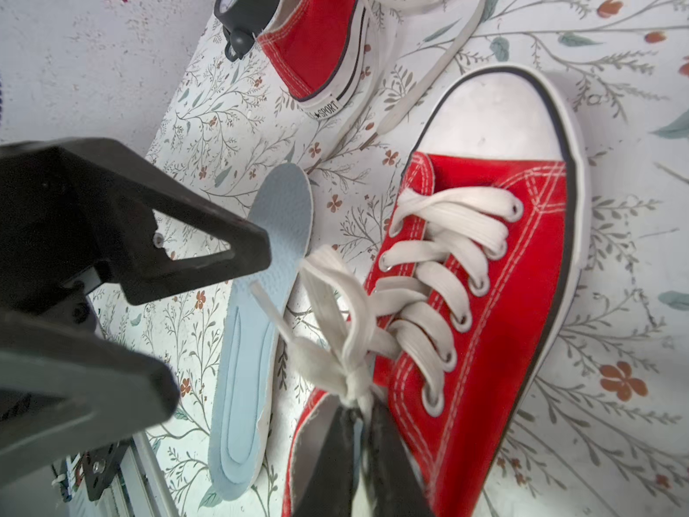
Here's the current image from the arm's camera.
(1) How far apart sideways are the gripper tips and the light-blue insole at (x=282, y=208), and in what direction? (in centimetres) Return JSON. Use signs: + is right.
Solution: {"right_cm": -7.1}
(2) How far the fingers are from the red shoe at (x=480, y=293)? (in centimetres) Return JSON.
Solution: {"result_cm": 6.1}
(3) Robot, how far forward along the approach axis is the light-blue insole from your fingertips? (in centimetres) Return JSON.
Solution: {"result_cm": 18.2}
